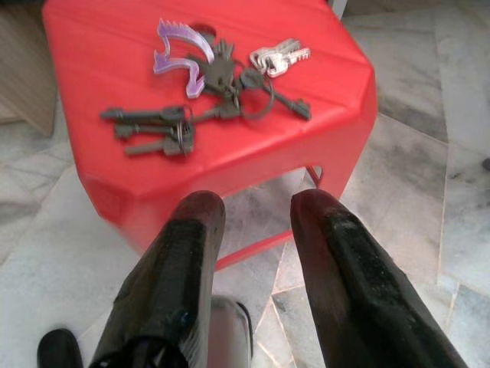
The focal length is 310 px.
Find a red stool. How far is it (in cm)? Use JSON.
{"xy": [104, 41], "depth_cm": 27.6}
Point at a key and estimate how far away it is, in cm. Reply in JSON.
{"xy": [278, 61], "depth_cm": 25.9}
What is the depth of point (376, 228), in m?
0.66
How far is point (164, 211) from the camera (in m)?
0.24
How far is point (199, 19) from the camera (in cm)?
28.4
